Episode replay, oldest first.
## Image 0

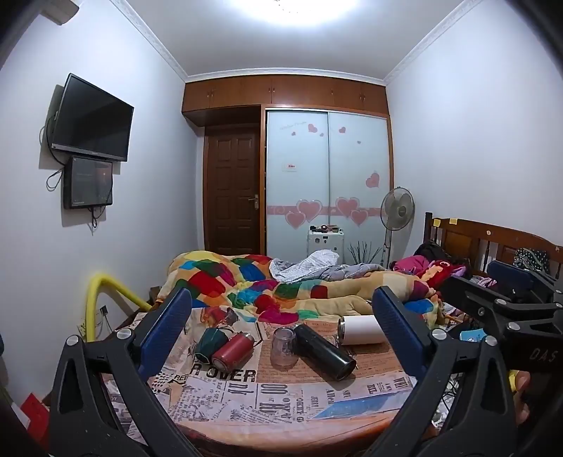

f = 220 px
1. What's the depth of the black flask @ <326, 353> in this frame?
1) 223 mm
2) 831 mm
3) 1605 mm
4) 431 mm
4) 431 mm
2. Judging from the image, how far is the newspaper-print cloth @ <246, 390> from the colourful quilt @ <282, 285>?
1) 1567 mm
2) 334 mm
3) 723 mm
3) 723 mm
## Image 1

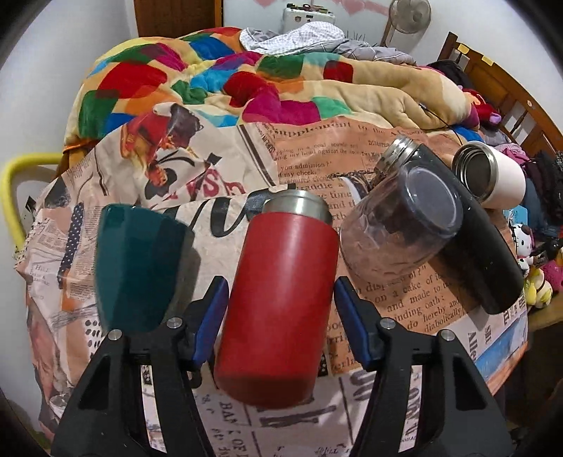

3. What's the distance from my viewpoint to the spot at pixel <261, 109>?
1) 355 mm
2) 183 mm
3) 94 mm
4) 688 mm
1) 355 mm
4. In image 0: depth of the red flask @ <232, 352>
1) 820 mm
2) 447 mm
2) 447 mm
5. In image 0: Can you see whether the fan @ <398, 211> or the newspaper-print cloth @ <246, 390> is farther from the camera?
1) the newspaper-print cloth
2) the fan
2) the fan
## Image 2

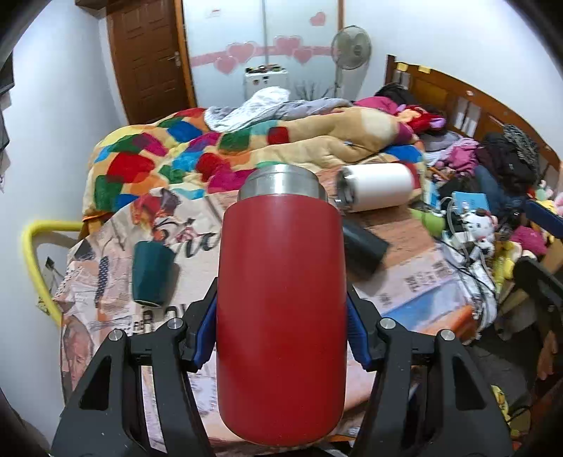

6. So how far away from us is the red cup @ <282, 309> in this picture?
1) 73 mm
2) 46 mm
1) 73 mm
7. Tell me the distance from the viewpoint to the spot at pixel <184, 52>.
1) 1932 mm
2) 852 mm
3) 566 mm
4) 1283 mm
4) 1283 mm
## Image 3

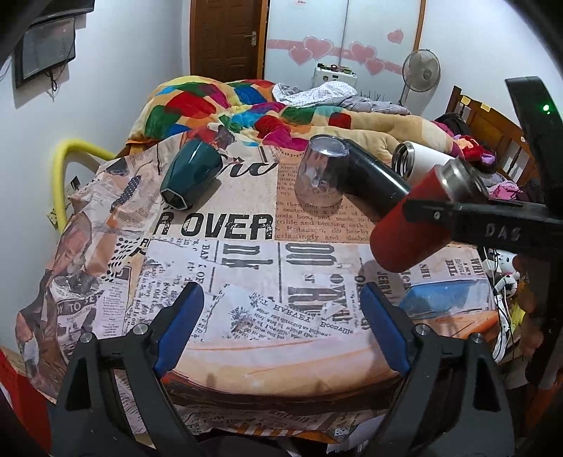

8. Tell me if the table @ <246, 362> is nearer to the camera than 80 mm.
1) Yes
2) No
2) No
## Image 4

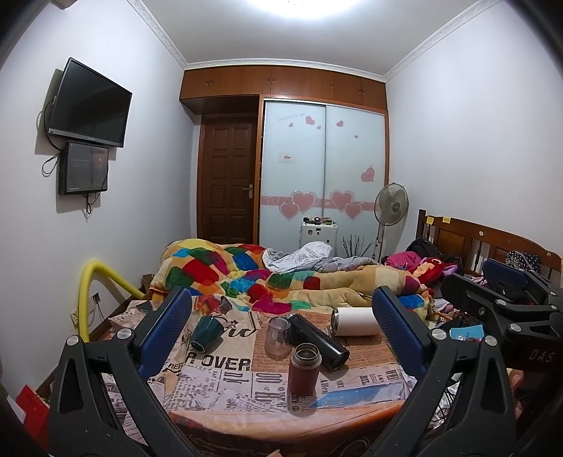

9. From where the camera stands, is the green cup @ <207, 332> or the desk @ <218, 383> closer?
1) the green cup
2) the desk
2) the desk
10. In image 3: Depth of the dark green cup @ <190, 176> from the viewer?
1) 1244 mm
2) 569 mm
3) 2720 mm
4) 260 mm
4) 260 mm
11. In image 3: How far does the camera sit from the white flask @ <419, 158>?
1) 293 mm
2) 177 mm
1) 293 mm
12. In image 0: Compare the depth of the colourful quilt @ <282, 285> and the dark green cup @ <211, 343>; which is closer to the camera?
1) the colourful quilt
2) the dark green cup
2) the dark green cup
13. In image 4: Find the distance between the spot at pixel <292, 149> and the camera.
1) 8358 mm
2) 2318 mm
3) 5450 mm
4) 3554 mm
2) 2318 mm
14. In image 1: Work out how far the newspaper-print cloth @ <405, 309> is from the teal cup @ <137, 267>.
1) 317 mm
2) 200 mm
2) 200 mm
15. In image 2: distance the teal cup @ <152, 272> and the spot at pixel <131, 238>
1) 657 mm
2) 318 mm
2) 318 mm
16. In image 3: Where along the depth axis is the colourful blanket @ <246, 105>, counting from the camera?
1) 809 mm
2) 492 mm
1) 809 mm
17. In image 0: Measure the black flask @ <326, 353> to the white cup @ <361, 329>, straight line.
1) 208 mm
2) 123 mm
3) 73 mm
2) 123 mm
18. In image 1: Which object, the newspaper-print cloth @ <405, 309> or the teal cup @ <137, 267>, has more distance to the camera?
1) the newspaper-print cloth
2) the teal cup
1) the newspaper-print cloth
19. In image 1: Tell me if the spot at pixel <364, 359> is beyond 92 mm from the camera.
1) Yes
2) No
2) No
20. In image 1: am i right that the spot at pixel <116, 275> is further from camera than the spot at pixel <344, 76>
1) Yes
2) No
2) No
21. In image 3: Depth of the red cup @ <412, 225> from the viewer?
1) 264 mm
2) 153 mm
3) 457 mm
2) 153 mm
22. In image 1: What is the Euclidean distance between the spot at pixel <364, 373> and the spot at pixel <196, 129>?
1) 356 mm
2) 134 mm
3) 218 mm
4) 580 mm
1) 356 mm
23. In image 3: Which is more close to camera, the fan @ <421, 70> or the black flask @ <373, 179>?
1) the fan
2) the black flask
2) the black flask
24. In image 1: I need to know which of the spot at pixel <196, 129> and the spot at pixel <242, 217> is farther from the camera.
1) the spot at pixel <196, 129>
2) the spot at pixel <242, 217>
1) the spot at pixel <196, 129>
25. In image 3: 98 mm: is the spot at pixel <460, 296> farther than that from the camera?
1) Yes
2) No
1) Yes
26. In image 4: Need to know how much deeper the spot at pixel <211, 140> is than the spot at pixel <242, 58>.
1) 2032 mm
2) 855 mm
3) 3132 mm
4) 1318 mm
2) 855 mm
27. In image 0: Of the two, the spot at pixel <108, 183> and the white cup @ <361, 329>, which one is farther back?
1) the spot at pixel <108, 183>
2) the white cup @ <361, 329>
1) the spot at pixel <108, 183>
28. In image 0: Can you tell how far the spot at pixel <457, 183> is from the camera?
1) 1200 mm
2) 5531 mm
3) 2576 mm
1) 1200 mm
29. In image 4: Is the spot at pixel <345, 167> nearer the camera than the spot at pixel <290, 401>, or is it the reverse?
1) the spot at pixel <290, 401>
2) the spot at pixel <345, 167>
1) the spot at pixel <290, 401>
